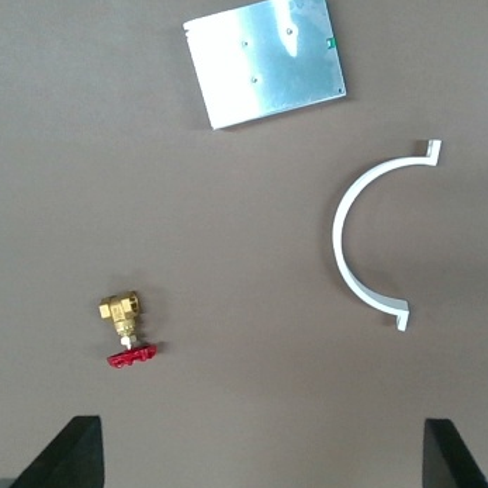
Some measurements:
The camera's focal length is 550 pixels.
up-down alignment to the silver metal plate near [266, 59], tool frame:
Up by 8 inches.
forward gap from the jaw tips along the tool axis to the silver metal plate:
14 inches.
